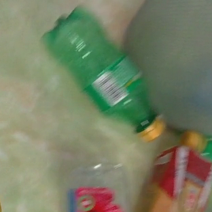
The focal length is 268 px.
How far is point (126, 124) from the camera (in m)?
0.317
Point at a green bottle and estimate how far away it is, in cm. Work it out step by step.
Position in the image: (104, 82)
Endpoints: (59, 18), (155, 131)
Apparent size = √((155 - 59)² + (131 - 18)²) = 148 px
True size ≈ 15.4 cm
Distance from the camera = focal length · true size / apparent size = 268 · 15.4 / 148 = 27.9 cm
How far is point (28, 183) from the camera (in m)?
0.249
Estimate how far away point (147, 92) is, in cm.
29.6
